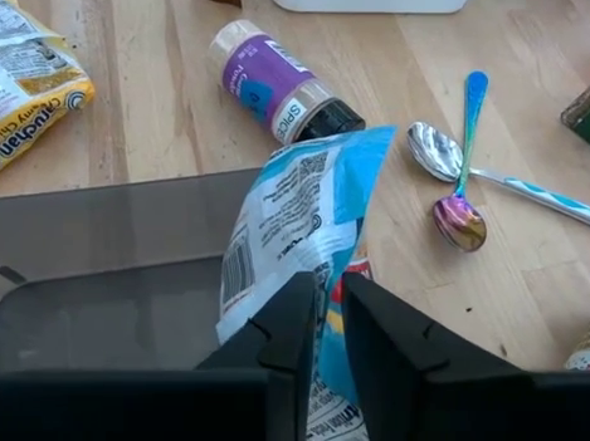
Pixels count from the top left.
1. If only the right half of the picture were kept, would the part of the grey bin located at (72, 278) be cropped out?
yes
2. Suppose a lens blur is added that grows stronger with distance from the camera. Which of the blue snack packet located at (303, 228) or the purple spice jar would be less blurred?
the blue snack packet
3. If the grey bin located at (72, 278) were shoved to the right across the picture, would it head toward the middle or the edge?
the middle
